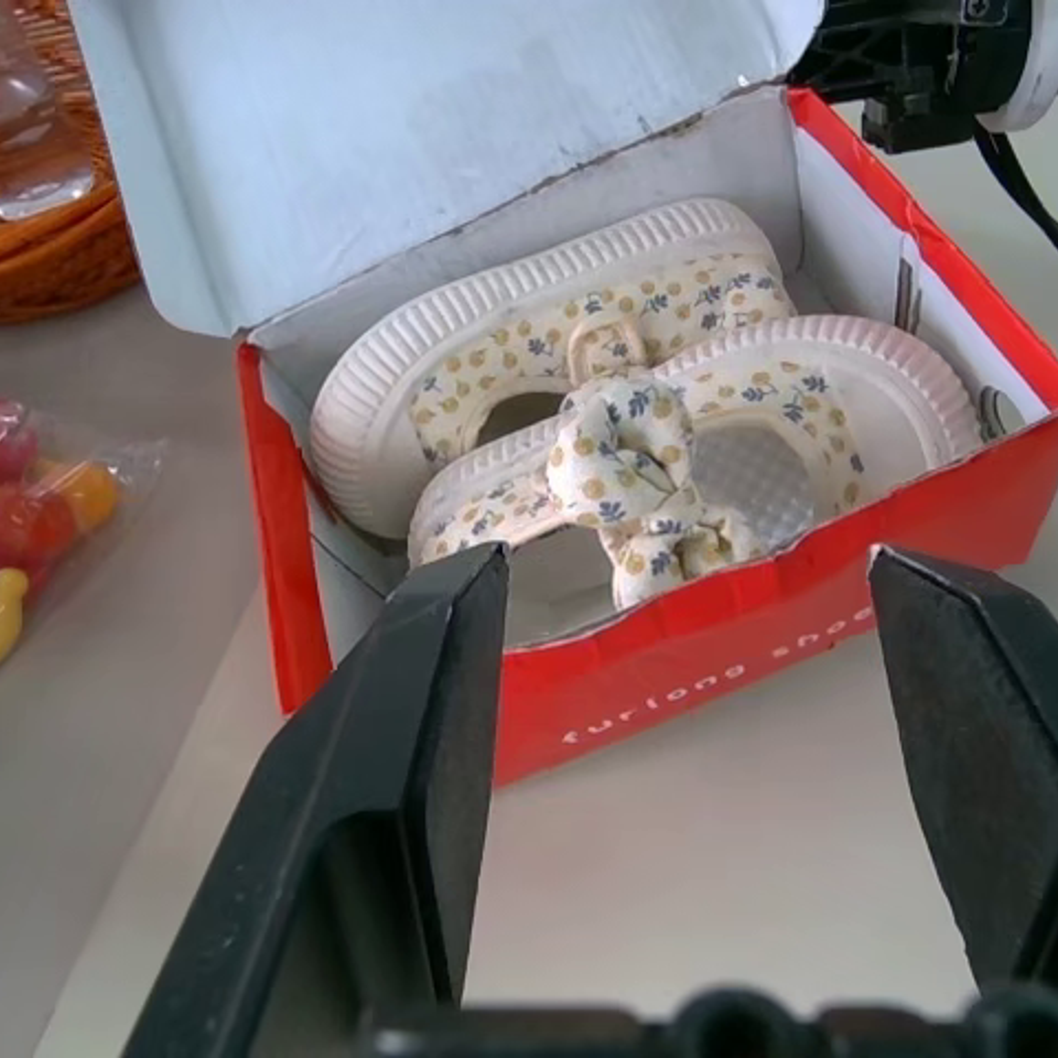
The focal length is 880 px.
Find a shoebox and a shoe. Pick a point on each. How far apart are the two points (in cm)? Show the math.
Shoebox: at (322, 164), depth ≈ 27.0 cm
Shoe: at (479, 358), depth ≈ 25.9 cm
Gap across the image ≈ 8.2 cm
Depth gap = 27.0 - 25.9 = 1.1 cm
Total distance = √(gap across the image² + depth gap²) = √(8.2² + 1.1²) = 8.3 cm
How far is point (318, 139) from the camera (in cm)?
27.1
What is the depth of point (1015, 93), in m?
0.245
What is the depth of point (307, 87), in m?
0.272
